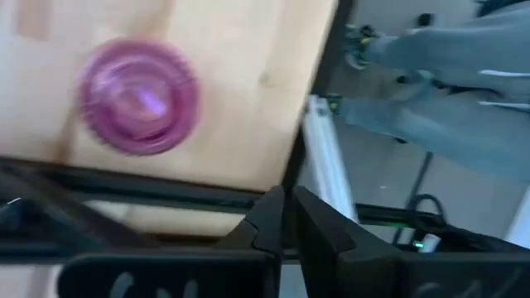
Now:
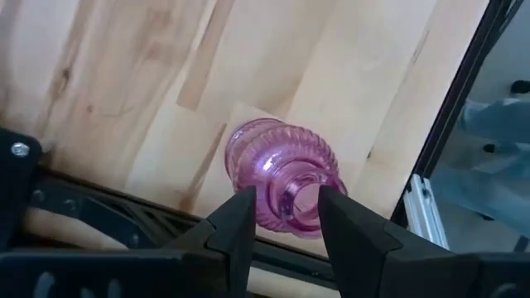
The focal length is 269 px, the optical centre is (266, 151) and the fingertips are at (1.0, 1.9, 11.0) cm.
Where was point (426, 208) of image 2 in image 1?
[321, 125]
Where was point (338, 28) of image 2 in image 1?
out of view
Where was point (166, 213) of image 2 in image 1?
[37, 167]
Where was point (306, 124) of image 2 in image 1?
[189, 48]
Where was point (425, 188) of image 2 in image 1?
[321, 107]
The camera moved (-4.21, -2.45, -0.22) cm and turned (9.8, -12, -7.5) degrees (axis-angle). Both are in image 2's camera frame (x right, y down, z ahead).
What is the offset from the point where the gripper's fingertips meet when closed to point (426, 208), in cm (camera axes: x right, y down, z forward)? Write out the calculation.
Match in image 1: (321, 125)
Lens distortion: small
With the camera's turn undone = (321, 125) rotated by (-9.8, 12, 7.5) degrees = (383, 183)
Disparity in x = 383 - 426 = -43 px
Pixels from centre = 383 - 266 = 117 px
Depth = (focal length * move right - pixels from centre * move ahead) / disparity = (269 * (-4.21) - 117 * (-0.22)) / (-43) = (-1132.49 - (-25.74)) / (-43) = -1106.75 / (-43) = 25.7 cm
Right of the camera: about 15.5 cm
Down from the camera: about 5.5 cm
Offset = (right, down, depth) - fingertips = (15.5, 5.5, 25.7) - (1.0, 1.9, 11.0) = (14.5, 3.6, 14.7) cm
Between the fingers? no
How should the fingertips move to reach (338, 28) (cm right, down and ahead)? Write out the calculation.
Match in image 1: out of view, so can't triangulate
Estimated depth: about 22.9 cm
Right of the camera = (x - centre x) * depth / focal length = (338 - 266) * 22.9 / 269 = 6.1 cm
Down from the camera = (y - centre y) * depth / focal length = (28 - 151) * 22.9 / 269 = -10.5 cm
Offset = (right, down, depth) - fingertips = (6.1, -10.5, 22.9) - (1.0, 1.9, 11.0) = (5.1, -12.4, 11.9) cm
Between the fingers? no
